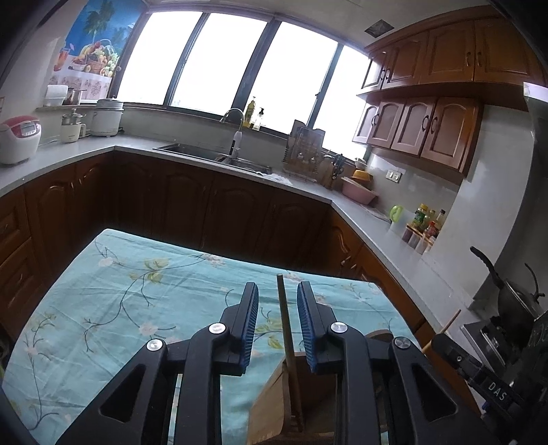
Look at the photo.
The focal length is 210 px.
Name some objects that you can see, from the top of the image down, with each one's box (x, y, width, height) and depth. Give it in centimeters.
- seasoning bottle: [242, 97, 13, 31]; 146.2 cm
- stainless steel sink: [154, 144, 118, 31]; 141.2 cm
- pink plastic basin: [342, 177, 36, 28]; 157.3 cm
- seasoning bottle: [410, 203, 18, 26]; 109.7 cm
- seasoning bottle: [435, 209, 11, 23]; 95.2 cm
- seasoning bottle: [419, 209, 17, 22]; 102.7 cm
- seasoning bottle: [424, 221, 14, 17]; 94.4 cm

